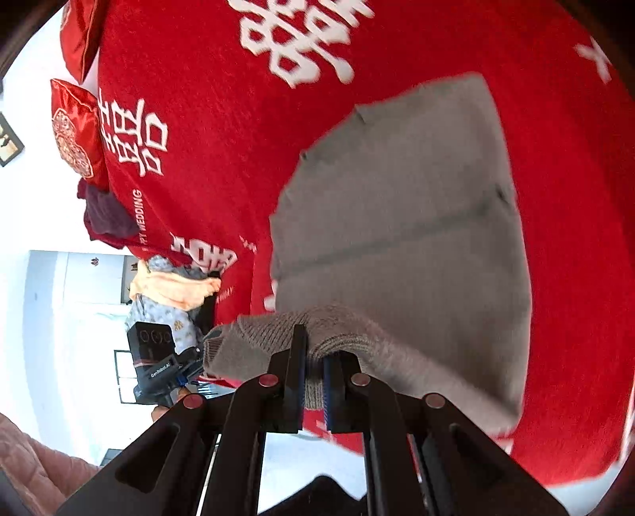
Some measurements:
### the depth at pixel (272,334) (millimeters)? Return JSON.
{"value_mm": 144}

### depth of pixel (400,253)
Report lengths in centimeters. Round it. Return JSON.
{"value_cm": 23}

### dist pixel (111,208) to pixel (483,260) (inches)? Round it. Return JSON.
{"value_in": 38}

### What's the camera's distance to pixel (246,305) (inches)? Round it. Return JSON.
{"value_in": 29}

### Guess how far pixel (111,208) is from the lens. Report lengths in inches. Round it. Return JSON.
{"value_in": 24}

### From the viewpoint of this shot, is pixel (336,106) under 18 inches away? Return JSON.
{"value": true}

